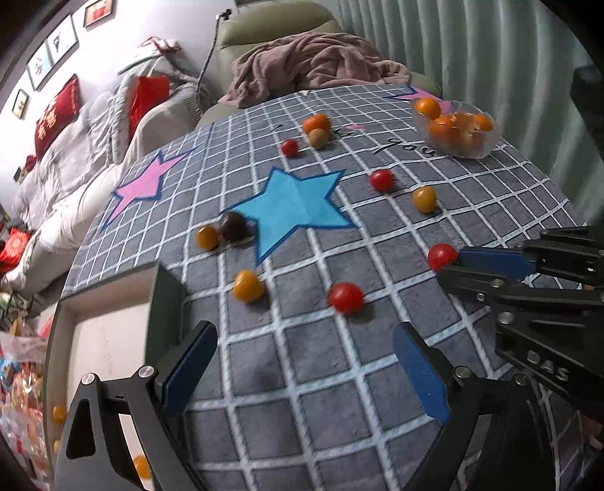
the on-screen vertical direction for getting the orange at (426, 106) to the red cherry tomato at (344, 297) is down
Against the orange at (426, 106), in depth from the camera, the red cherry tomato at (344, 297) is closer.
